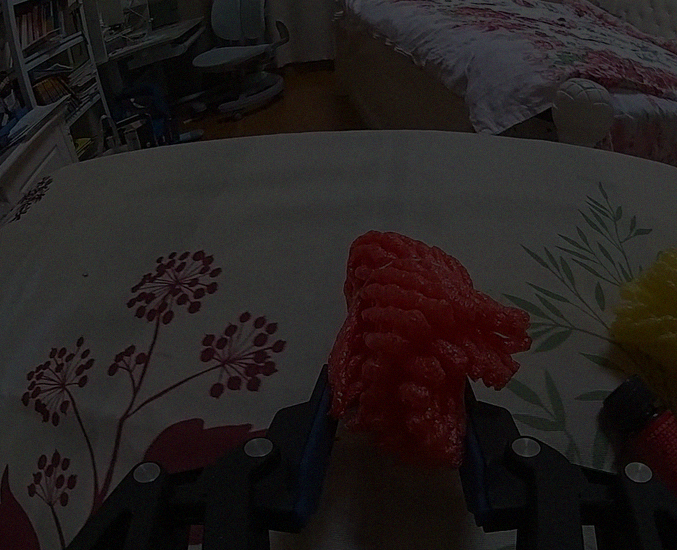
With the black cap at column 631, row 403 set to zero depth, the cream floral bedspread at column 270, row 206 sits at 12.9 centimetres.
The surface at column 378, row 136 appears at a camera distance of 28.2 centimetres.
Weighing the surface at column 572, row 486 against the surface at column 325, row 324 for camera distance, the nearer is the surface at column 572, row 486.
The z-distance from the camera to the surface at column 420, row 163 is 24.9 centimetres.
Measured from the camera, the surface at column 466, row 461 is 7.6 centimetres away.
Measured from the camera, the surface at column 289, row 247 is 20.1 centimetres away.
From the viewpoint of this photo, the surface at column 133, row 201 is 26.0 centimetres away.
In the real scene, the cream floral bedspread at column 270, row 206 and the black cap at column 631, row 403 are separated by 21.4 centimetres, point to point.
